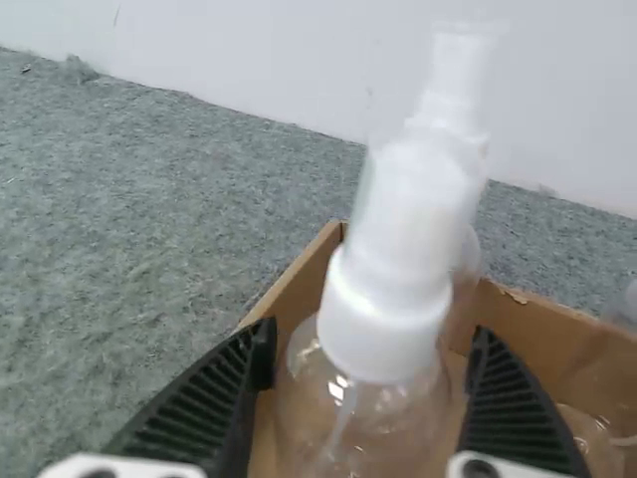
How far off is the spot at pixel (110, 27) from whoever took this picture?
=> Its depth is about 421 mm.
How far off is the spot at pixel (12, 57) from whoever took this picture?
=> Its depth is about 466 mm.
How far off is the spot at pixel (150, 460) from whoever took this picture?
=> Its depth is about 75 mm.
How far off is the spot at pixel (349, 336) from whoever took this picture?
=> Its depth is about 94 mm.
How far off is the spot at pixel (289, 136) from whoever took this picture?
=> Its depth is about 394 mm.
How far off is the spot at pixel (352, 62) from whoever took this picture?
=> Its depth is about 362 mm.
